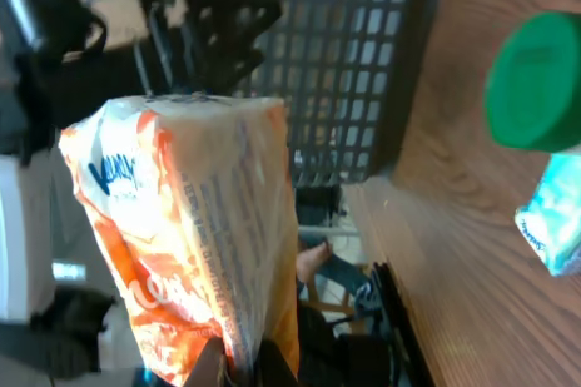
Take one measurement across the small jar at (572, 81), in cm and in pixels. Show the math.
True size: about 6.0 cm
Edge pixels: (565, 152), (579, 14)
Size in the image = sqrt((579 - 565)^2 + (152 - 14)^2) = 139 px
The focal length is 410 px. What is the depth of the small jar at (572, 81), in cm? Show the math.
Depth = focal length * true size / size in the image = 410 * 6.0 / 139 = 17.7 cm
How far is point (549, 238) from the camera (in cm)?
24.5
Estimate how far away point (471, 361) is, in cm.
34.9
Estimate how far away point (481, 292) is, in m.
0.344
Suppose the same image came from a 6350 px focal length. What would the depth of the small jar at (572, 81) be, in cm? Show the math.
Depth = focal length * true size / size in the image = 6350 * 6.0 / 139 = 274.1 cm
